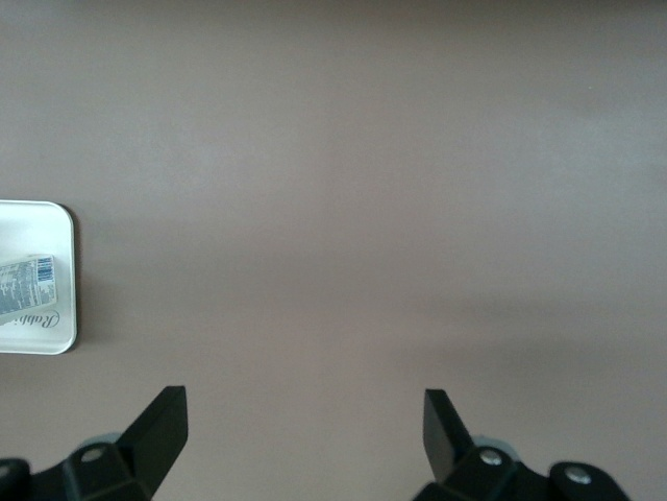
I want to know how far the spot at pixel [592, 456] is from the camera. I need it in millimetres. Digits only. 588
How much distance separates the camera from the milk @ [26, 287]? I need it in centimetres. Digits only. 53
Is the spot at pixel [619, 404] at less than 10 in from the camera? no
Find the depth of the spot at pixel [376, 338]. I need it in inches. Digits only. 23
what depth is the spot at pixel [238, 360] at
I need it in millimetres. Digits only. 585
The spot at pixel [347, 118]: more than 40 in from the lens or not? no
